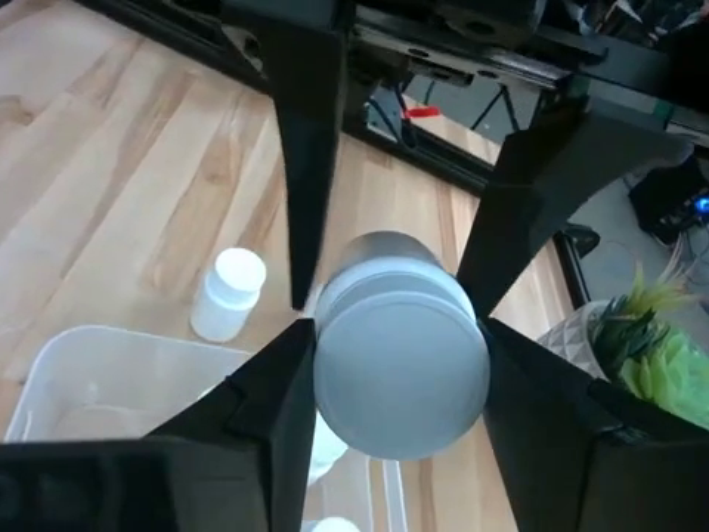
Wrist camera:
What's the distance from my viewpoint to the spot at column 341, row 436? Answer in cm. 9.7 cm, roughly.
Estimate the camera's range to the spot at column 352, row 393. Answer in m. Close to 0.095 m.
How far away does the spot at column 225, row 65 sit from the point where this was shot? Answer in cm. Close to 57.4 cm.
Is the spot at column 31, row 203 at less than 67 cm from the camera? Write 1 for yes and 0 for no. 1
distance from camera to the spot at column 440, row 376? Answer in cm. Looks like 9.5 cm.
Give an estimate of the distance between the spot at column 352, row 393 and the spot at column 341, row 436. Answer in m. roughly 0.009 m
